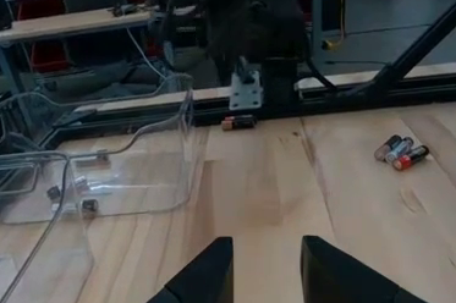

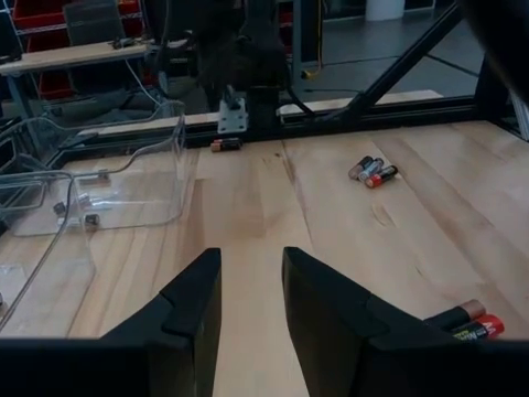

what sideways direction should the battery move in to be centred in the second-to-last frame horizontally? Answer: left
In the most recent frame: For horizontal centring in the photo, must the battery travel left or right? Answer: left
